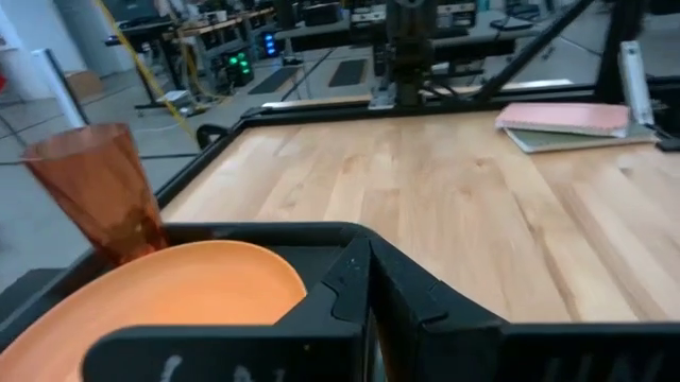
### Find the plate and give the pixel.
(182, 292)

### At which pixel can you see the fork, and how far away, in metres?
Not in the image.

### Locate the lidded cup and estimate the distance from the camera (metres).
Can't see any lidded cup.

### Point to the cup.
(101, 191)

